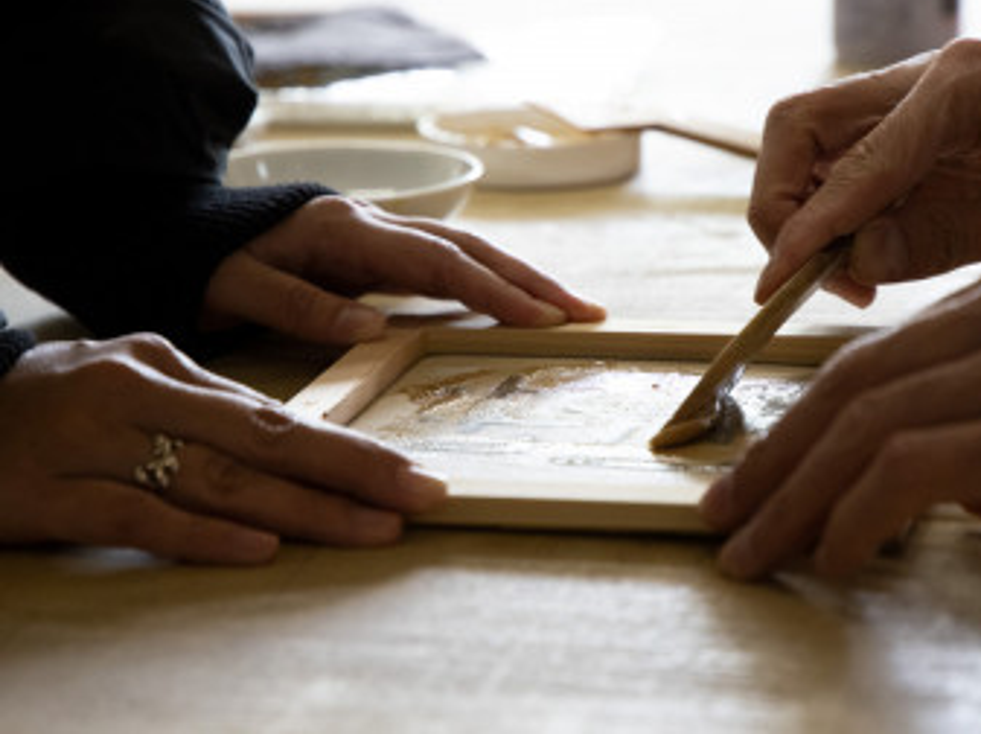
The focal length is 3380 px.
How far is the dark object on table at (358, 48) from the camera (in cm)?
202.4
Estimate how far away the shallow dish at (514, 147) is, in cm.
177.9
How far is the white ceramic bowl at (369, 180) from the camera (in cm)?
169.4
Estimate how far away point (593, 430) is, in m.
1.407
